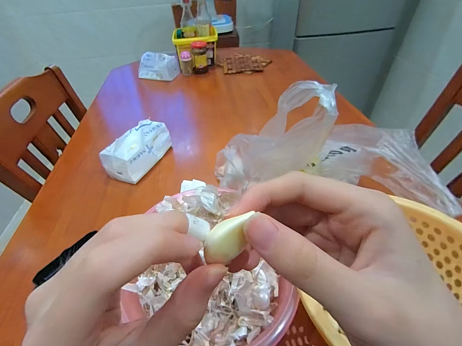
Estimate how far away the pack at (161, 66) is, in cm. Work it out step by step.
Edges: (138, 67), (179, 67)
Physical size ≈ 17.0 cm
Size in pixels = 179 − 138 = 41 px
Focal length ≈ 240 px
Depth = focal length × physical size ÷ size in pixels = 240 × 17.0 ÷ 41 = 99.5 cm
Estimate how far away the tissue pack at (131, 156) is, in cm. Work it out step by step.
Edges: (109, 176), (167, 128)
Physical size ≈ 18.2 cm
Size in pixels = √((167 − 109)² + (176 − 128)²) = 75 px
Depth = focal length × physical size ÷ size in pixels = 240 × 18.2 ÷ 75 = 58.2 cm
